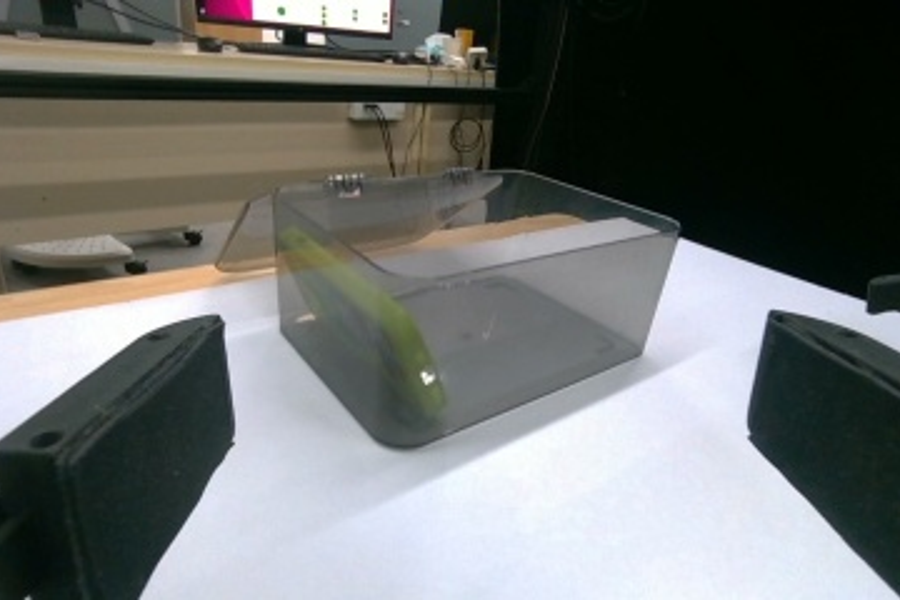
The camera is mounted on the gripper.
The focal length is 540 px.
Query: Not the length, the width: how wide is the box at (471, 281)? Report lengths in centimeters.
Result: 25
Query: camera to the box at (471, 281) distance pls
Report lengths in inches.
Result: 10
